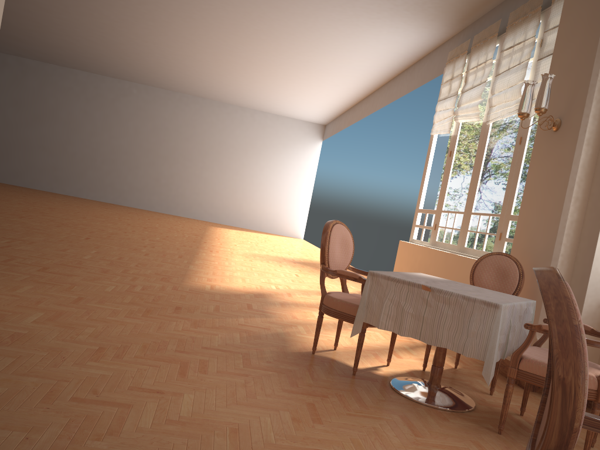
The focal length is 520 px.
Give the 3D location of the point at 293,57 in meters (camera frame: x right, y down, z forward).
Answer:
(-0.13, -3.55, 10.60)

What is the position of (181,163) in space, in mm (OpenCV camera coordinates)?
(-3937, -2261, 17240)

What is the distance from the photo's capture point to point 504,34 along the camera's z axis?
609 cm

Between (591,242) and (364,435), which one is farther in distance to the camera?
(591,242)

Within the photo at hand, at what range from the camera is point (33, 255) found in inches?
204

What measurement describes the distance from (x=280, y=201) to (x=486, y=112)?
1199 cm

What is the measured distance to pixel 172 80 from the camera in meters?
15.3

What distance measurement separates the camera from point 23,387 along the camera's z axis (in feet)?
7.12

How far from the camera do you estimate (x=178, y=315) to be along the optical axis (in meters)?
3.90

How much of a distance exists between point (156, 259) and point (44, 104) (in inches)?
496

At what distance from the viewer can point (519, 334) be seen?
3.00 m

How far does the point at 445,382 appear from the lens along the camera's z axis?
3.48 m

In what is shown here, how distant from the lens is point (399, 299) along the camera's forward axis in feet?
9.62

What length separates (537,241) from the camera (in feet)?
12.8

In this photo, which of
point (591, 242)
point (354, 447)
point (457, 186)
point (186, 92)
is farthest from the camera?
point (186, 92)

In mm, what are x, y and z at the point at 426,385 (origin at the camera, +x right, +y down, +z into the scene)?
(764, 931, 3142)

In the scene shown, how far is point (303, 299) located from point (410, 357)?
1886mm

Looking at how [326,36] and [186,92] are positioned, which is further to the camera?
[186,92]

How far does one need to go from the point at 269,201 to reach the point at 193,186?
259 cm

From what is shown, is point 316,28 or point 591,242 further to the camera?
point 316,28

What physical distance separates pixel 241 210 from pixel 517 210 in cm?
1316

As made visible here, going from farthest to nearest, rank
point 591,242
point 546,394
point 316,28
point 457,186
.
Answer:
point 316,28 → point 457,186 → point 591,242 → point 546,394

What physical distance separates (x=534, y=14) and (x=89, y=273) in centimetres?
518
